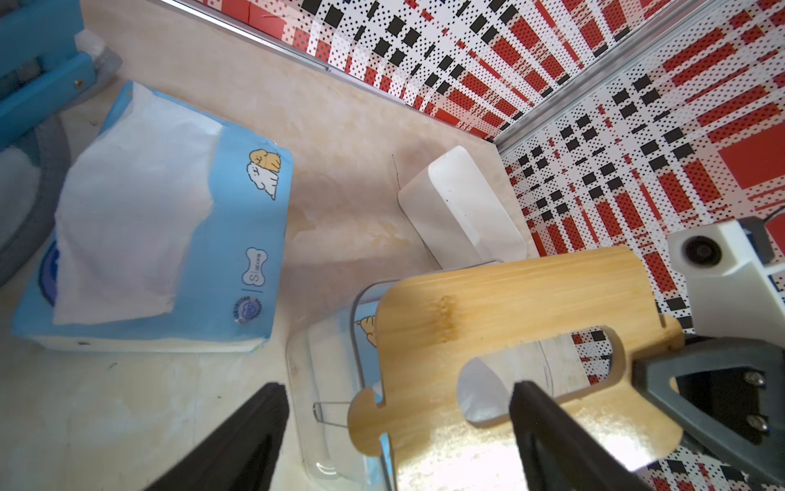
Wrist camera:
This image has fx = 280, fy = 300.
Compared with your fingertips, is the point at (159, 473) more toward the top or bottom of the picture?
bottom
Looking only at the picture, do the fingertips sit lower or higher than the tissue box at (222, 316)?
lower
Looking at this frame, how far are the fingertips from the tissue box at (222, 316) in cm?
about 10.8 cm
